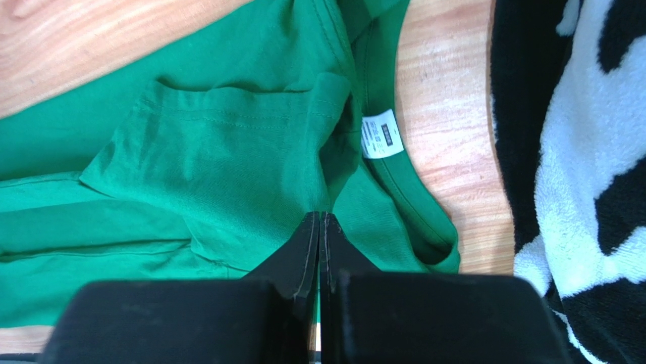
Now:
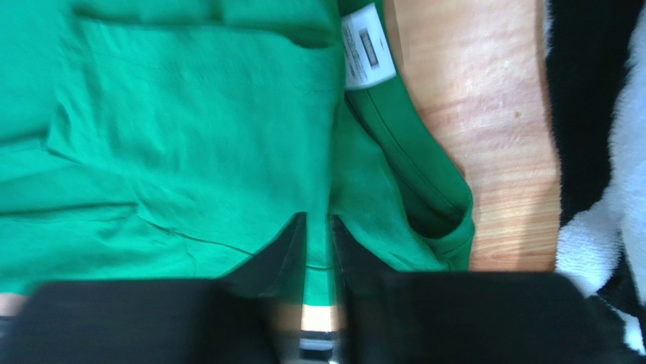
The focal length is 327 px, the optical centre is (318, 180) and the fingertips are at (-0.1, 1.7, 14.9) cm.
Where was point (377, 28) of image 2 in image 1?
[392, 123]
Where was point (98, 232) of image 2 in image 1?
[143, 265]
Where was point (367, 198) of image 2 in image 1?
[382, 235]
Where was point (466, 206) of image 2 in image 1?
[453, 240]
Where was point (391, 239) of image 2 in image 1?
[402, 265]
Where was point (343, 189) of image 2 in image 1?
[363, 228]
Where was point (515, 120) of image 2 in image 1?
[480, 181]
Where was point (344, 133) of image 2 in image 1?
[366, 189]
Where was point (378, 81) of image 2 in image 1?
[391, 155]
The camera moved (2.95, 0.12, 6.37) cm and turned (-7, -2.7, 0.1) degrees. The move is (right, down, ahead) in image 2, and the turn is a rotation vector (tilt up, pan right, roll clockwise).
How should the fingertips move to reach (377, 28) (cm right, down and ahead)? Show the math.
Same point in image 1: (392, 123)
Lens distortion: small
Corrected for the turn = (392, 123) rotated by (7, 2.7, -0.1) degrees = (411, 80)
Disparity in y = 80 - 28 = 52 px
Pixels from centre = 80 - 180 = -100 px
Depth = (focal length × move down - pixels from centre × move ahead) / disparity = (327 × 0.12 - (-100) × 6.37) / 52 = (39.24 - (-637)) / 52 = 676.24 / 52 = 13.0 cm
Right of the camera = (x - centre x) × depth / focal length = (377 - 318) × 13.0 / 327 = 2.3 cm
Down from the camera = (y - centre y) × depth / focal length = (28 - 180) × 13.0 / 327 = -6.0 cm
From the fingertips = (right, down, depth) - fingertips = (2.3, -6.0, 13.0) - (-0.1, 1.7, 14.9) = (2.4, -7.7, -1.9) cm
If I closed now, would that point be between the fingertips? no
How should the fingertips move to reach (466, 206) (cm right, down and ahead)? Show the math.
Same point in image 1: (453, 240)
Lens distortion: small
Corrected for the turn = (453, 240) rotated by (7, 2.7, -0.1) degrees = (469, 200)
Disparity in y = 200 - 206 = -6 px, too small to triangulate
Depth by eye ≈ 16.6 cm
Right of the camera = (x - centre x) × depth / focal length = (466 - 318) × 16.6 / 327 = 7.5 cm
Down from the camera = (y - centre y) × depth / focal length = (206 - 180) × 16.6 / 327 = 1.3 cm
From the fingertips = (right, down, depth) - fingertips = (7.5, 1.3, 16.6) - (-0.1, 1.7, 14.9) = (7.6, -0.4, 1.7) cm
If I closed now, would that point be between the fingertips? no
